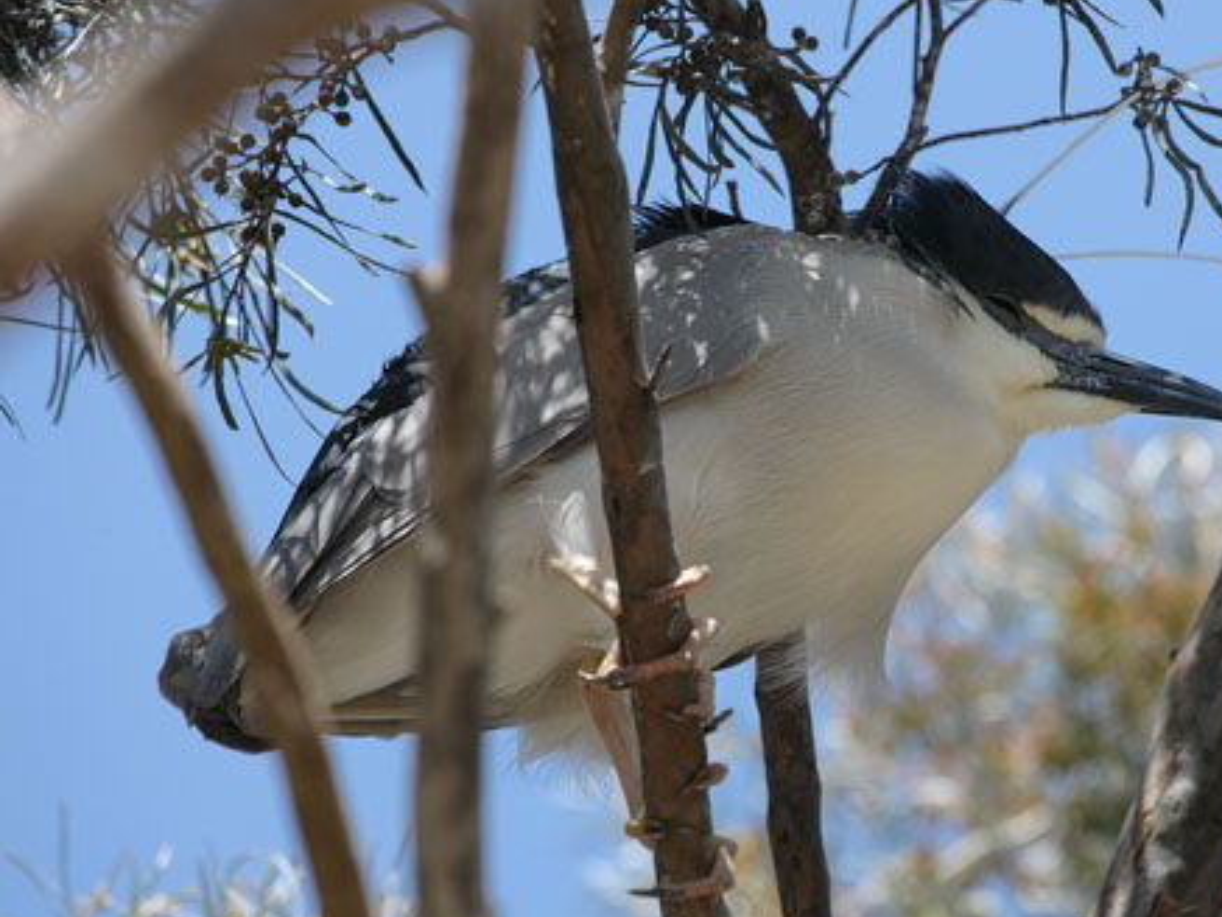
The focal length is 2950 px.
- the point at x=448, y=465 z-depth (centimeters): 51.2
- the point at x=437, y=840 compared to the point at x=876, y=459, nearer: point at x=437, y=840
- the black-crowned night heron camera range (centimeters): 94.5
